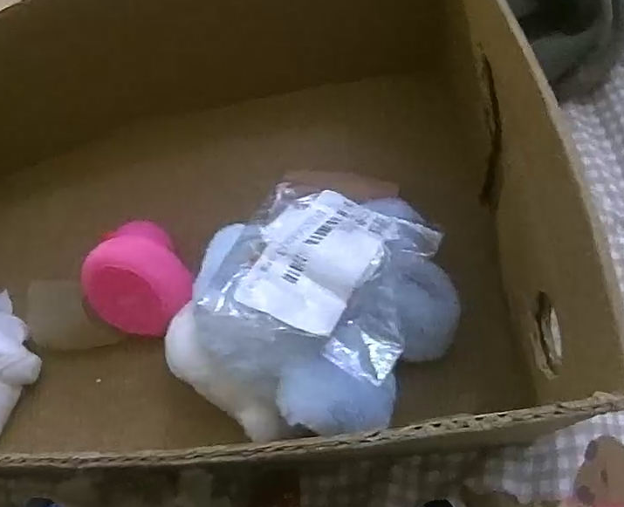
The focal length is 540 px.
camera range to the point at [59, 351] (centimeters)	23
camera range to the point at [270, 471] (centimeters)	18
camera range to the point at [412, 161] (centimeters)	23
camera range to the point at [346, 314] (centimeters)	16
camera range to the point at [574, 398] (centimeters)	12
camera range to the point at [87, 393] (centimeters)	22
